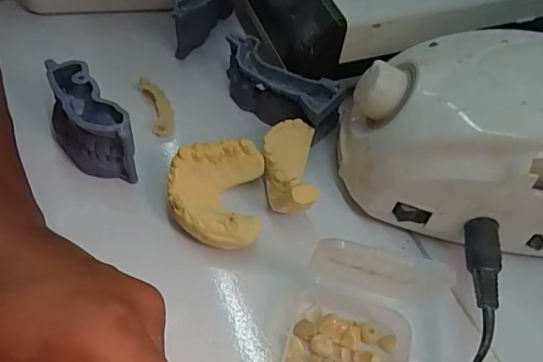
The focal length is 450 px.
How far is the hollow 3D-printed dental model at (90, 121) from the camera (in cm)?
26.2
